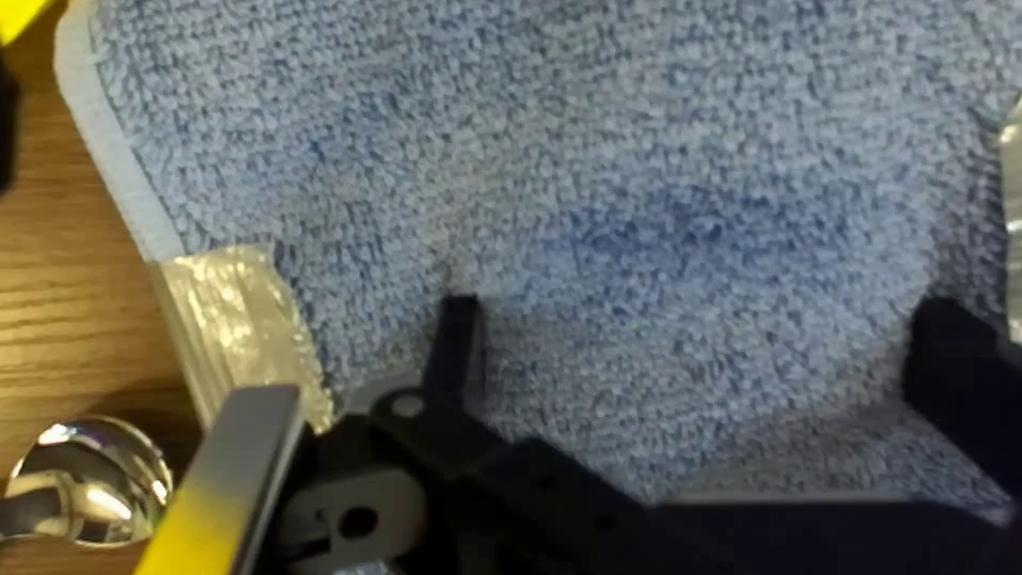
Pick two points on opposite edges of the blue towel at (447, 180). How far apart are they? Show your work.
Real size ≈ 17.9 cm
Opposite edges: (105, 180), (1000, 180)
Size in pixels = 1000 − 105 = 895 px
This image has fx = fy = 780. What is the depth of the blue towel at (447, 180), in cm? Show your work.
Distance from the camera = focal length × real size ÷ size in pixels = 780 × 17.9 ÷ 895 = 15.6 cm
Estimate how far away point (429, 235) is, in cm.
16.6
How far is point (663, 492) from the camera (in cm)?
17.3
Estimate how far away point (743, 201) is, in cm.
15.6
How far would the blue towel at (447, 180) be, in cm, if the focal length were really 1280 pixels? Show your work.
Distance from the camera = focal length × real size ÷ size in pixels = 1280 × 17.9 ÷ 895 = 25.6 cm
